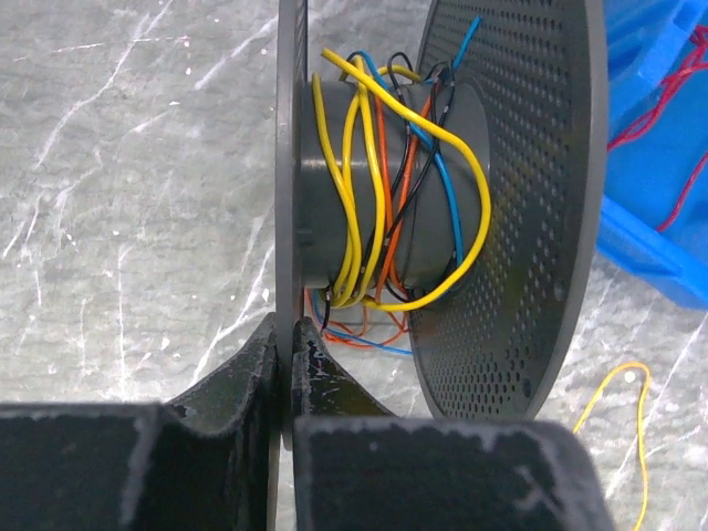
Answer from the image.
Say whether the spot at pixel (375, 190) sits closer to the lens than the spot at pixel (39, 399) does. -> yep
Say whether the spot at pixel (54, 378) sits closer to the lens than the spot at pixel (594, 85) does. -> nope
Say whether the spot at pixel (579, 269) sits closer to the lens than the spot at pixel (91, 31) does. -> yep
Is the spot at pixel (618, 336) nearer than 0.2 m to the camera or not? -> nope
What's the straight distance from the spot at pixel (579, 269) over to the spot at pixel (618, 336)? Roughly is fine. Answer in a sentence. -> The Euclidean distance from the spot at pixel (579, 269) to the spot at pixel (618, 336) measures 0.26 m.
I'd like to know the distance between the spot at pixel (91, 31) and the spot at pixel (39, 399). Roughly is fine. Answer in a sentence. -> The segment joining the spot at pixel (91, 31) and the spot at pixel (39, 399) has a length of 0.22 m.
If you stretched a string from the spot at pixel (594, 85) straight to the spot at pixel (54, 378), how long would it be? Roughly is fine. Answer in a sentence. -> The actual distance between the spot at pixel (594, 85) and the spot at pixel (54, 378) is close to 0.30 m.
